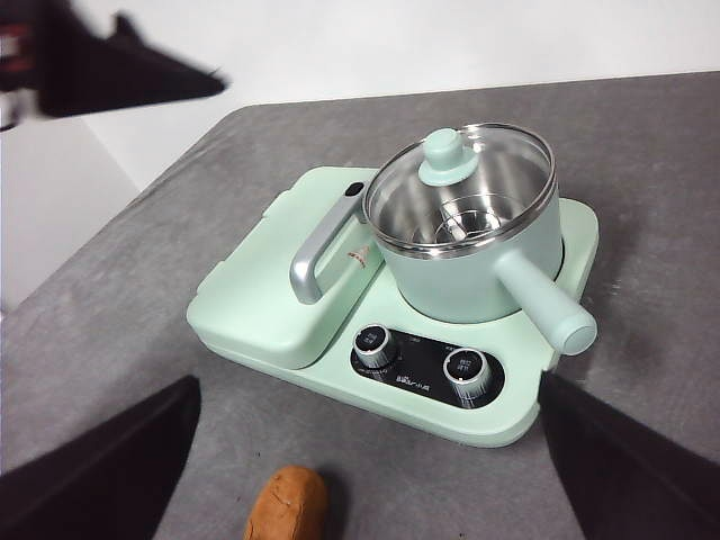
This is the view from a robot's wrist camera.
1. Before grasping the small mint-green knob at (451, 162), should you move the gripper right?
yes
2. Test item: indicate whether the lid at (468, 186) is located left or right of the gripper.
right
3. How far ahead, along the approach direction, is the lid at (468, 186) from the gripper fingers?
31.1 centimeters
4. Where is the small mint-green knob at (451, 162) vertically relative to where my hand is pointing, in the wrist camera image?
up by 0.8 centimeters
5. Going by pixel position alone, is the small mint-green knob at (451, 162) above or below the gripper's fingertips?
above
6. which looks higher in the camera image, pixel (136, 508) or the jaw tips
the jaw tips
